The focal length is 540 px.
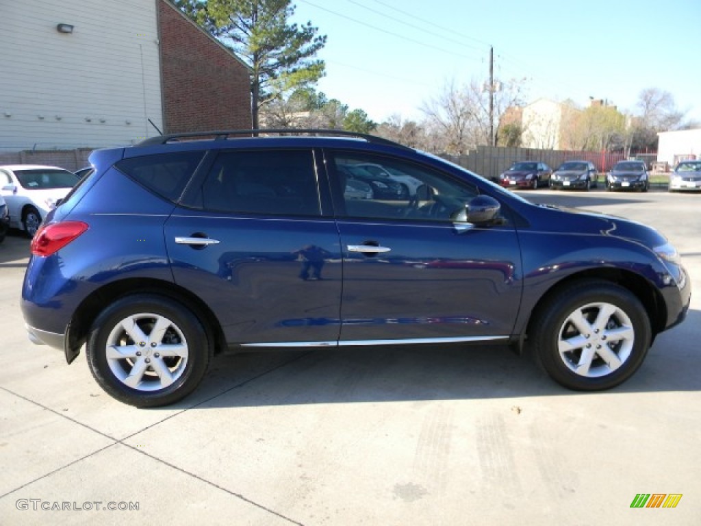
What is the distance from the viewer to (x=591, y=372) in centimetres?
373

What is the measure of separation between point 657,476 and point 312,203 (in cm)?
249

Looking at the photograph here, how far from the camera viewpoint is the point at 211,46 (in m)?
22.4

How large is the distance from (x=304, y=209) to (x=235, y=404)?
4.59 feet

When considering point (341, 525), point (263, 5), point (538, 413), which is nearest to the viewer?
point (341, 525)

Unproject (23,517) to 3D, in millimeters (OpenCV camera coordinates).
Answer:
(-1555, 1210, 2582)

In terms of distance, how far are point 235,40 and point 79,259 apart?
30.9 metres

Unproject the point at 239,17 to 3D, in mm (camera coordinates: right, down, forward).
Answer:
(-6247, -13783, 30484)

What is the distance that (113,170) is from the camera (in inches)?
143

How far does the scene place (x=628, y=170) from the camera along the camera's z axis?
24438 mm

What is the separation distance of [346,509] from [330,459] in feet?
1.45

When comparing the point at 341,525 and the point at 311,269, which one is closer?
the point at 341,525

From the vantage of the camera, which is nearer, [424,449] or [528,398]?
[424,449]

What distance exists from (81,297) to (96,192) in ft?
2.27

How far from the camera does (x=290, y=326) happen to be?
3.57 meters

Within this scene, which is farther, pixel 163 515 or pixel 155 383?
pixel 155 383

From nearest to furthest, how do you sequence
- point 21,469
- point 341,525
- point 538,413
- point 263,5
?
point 341,525
point 21,469
point 538,413
point 263,5

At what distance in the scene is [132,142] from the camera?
20344 mm

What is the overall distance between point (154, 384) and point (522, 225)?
2.67 meters

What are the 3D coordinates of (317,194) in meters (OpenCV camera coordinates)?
(-0.22, -0.45, 3.59)

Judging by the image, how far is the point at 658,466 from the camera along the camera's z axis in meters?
2.90

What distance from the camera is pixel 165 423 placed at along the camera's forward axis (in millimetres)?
3443

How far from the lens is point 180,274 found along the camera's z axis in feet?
11.3
